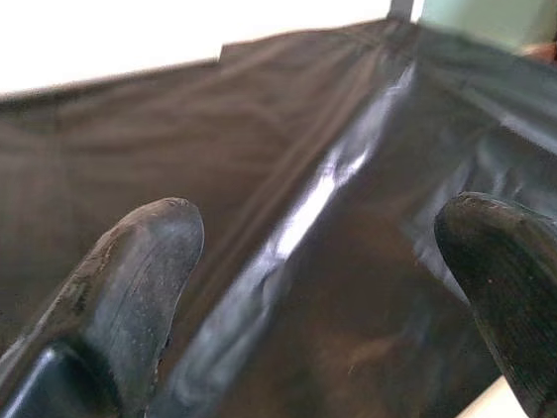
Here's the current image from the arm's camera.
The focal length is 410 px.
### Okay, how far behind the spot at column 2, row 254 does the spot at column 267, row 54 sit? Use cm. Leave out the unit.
29.4

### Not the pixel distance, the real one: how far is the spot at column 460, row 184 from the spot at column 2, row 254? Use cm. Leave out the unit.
30.8

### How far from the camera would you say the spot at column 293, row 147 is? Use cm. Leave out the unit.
35.0

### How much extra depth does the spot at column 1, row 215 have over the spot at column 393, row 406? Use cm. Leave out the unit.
10.0

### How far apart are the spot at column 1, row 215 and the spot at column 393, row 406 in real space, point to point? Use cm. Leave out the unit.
26.9

